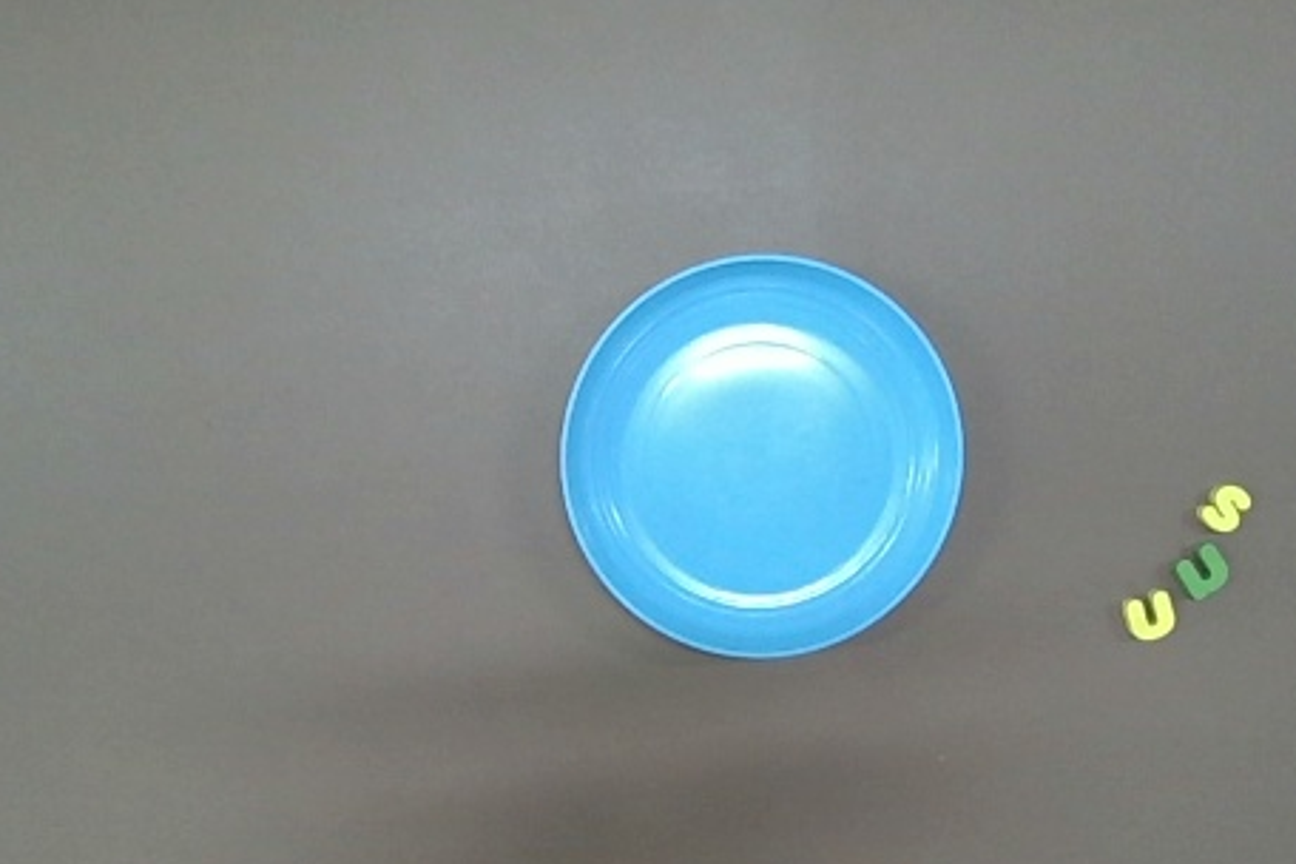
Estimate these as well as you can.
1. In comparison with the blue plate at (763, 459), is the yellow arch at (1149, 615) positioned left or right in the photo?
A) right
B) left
A
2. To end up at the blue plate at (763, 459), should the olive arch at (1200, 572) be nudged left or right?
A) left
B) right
A
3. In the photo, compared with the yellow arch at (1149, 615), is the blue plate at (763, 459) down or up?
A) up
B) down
A
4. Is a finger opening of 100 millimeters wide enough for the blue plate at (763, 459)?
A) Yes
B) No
B
